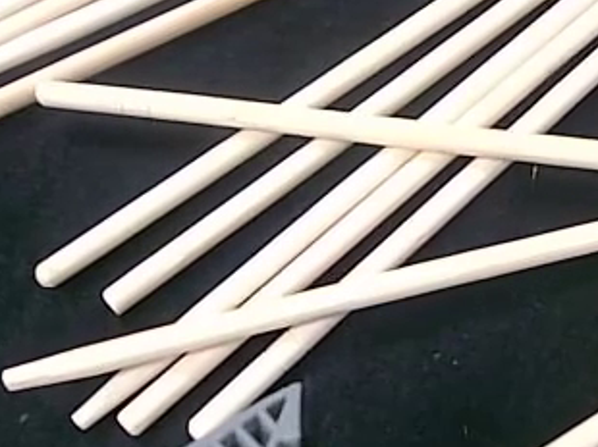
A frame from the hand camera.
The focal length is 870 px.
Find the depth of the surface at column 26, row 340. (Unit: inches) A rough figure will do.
approximately 7 inches
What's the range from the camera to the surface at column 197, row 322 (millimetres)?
approximately 171 millimetres
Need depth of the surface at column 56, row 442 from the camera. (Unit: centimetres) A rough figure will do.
approximately 17 centimetres
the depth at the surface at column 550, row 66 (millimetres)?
approximately 182 millimetres
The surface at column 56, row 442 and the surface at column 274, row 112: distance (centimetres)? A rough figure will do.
approximately 8 centimetres
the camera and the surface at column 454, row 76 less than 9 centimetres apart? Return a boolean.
false
